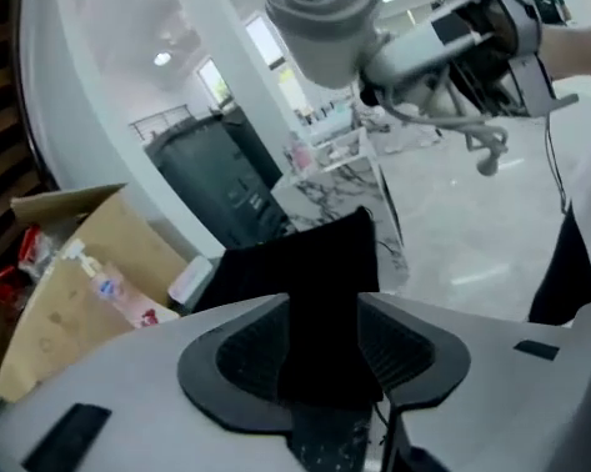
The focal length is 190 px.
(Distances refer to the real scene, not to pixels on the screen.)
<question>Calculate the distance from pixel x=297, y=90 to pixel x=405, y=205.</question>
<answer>478.3 centimetres</answer>
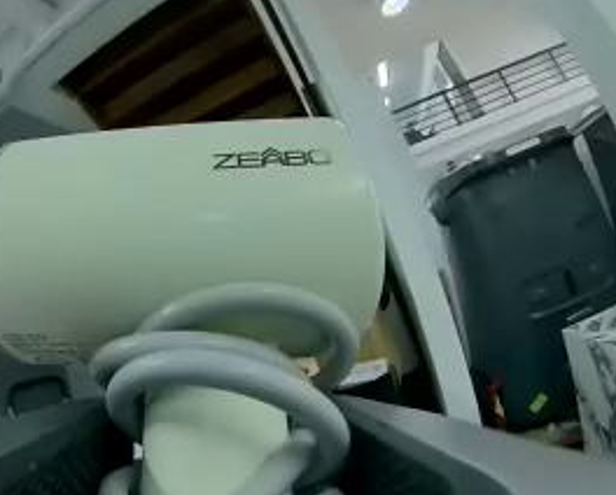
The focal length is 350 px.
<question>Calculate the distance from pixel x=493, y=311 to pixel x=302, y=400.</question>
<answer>130.7 centimetres</answer>
